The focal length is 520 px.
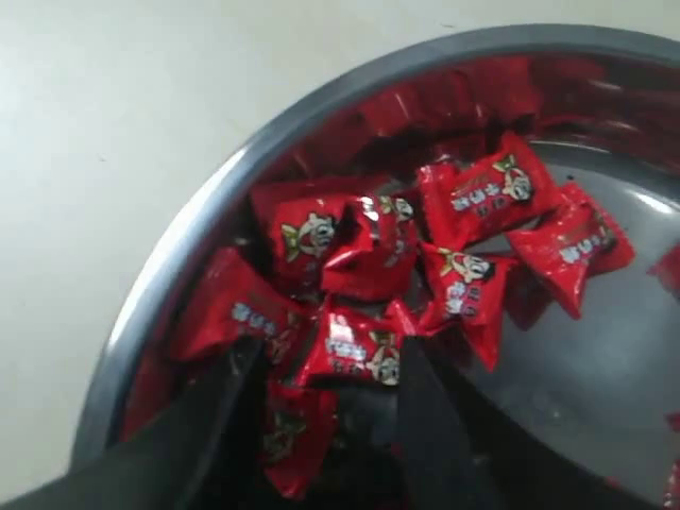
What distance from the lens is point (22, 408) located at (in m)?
0.147

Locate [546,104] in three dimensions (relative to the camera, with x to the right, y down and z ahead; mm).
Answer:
(64, -40, 163)

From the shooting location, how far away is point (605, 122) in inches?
6.61

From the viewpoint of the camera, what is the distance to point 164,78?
175mm

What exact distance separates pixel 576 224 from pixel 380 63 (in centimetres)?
7.1

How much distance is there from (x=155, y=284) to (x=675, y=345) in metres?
0.156

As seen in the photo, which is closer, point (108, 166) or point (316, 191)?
point (316, 191)

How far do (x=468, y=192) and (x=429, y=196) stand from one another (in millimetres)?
11

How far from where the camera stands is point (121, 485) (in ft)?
0.203

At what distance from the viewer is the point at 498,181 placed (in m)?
0.156

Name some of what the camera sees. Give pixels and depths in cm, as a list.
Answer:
- candies (468, 201): 15.5 cm

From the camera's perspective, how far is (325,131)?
0.140 meters

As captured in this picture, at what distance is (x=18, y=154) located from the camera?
164mm

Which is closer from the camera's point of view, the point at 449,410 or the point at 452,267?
the point at 449,410

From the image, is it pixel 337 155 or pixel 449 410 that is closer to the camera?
pixel 449 410

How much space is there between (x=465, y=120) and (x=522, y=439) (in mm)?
110

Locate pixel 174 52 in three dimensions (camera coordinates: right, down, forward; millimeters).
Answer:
(-55, -61, 177)

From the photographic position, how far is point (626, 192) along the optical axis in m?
0.176
